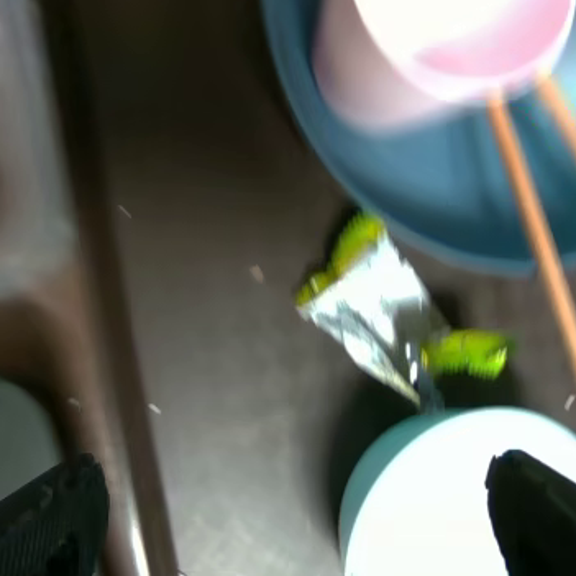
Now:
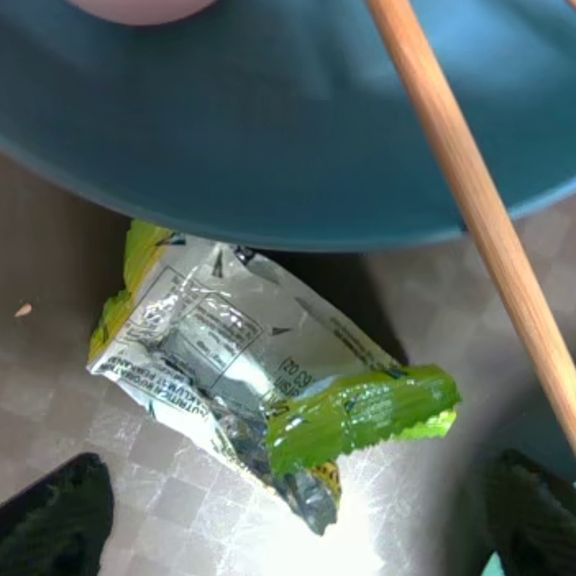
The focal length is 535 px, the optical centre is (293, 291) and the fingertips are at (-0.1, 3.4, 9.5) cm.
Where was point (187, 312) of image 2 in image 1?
[363, 286]
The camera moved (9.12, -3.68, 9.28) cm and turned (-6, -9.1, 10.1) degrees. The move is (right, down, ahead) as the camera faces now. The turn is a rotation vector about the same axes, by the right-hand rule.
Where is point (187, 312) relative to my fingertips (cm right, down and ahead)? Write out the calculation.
Same point in image 1: (363, 286)
Lens distortion: small
Without the rotation = (363, 286) rotated by (6, 9.1, -10.1) degrees = (445, 208)
Parallax in x = 445 - 187 = 258 px
Pixels from centre = 445 - 293 = 152 px
Depth = (focal length * move right - pixels from centre * move ahead) / parallax = (535 * 9.12 - 152 * 9.28) / 258 = (4879.2 - 1410.56) / 258 = 3468.64 / 258 = 13.4 cm
Right of the camera = (x - centre x) * depth / focal length = (187 - 293) * 13.4 / 535 = -2.7 cm
Down from the camera = (y - centre y) * depth / focal length = (312 - 291) * 13.4 / 535 = 0.5 cm
From the fingertips = (right, down, depth) - fingertips = (-2.7, 0.5, 13.4) - (-0.1, 3.4, 9.5) = (-2.6, -2.9, 3.9) cm
Would the fingertips close on that exact spot? no
